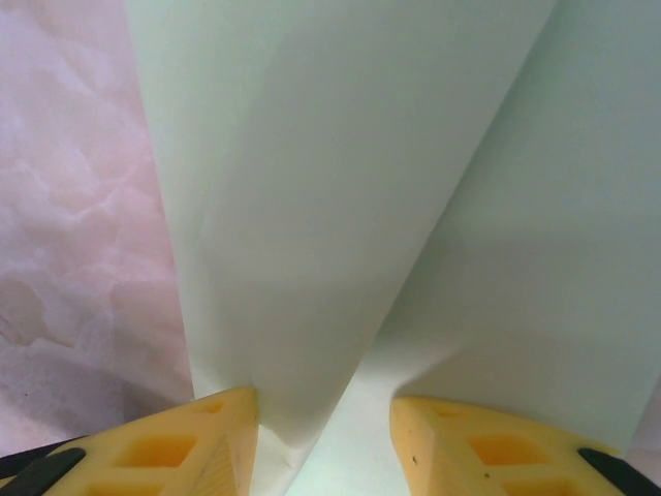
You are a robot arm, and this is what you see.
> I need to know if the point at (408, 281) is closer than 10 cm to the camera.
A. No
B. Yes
B.
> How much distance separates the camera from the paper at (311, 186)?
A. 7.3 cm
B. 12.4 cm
A.
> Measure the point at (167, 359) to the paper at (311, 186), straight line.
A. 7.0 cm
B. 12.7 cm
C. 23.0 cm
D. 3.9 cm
A.
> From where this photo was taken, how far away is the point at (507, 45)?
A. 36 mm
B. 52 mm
B.
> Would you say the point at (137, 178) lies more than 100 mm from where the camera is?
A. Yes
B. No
B.
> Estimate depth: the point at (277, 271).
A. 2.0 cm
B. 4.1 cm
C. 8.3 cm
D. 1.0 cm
C.
